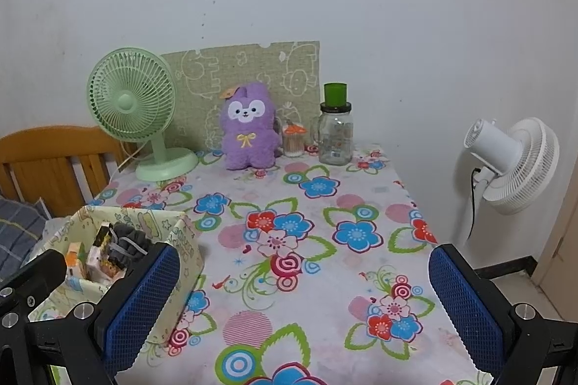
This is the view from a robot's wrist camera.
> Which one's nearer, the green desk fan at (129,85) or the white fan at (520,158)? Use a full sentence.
Of the white fan at (520,158) and the green desk fan at (129,85), the one nearer the lens is the green desk fan.
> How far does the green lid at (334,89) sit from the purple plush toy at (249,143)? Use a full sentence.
The distance of the purple plush toy at (249,143) from the green lid at (334,89) is about 0.228 meters.
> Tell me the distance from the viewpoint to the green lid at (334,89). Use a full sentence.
The camera sees the green lid at (334,89) at a depth of 0.652 meters.
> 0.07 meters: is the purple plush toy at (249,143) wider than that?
yes
